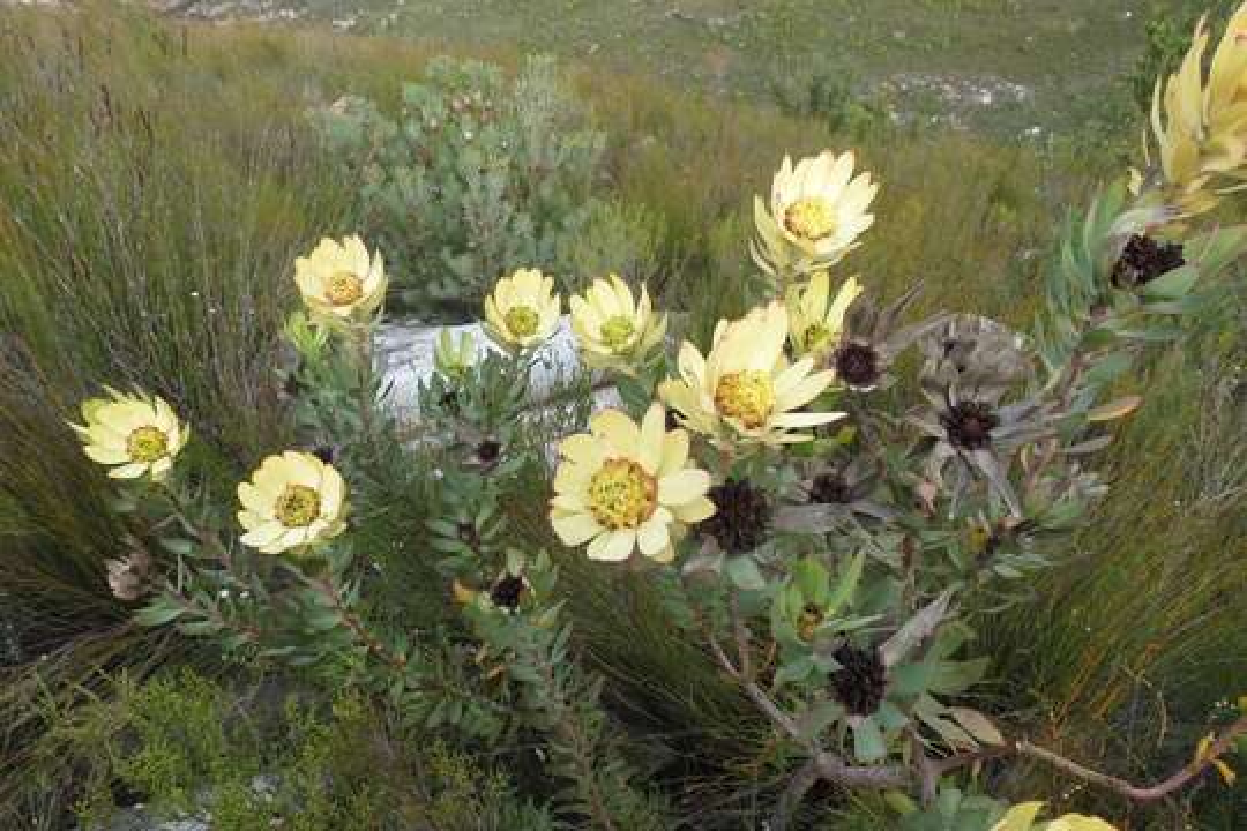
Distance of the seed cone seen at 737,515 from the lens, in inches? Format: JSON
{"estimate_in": 27.6}

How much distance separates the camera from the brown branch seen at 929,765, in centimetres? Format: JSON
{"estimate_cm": 75.5}

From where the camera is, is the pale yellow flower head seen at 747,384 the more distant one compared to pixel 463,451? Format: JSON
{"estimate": false}

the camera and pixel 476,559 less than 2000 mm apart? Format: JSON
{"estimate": true}

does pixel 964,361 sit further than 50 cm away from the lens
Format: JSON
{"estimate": true}

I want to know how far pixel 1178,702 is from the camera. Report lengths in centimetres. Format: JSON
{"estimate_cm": 104.0}

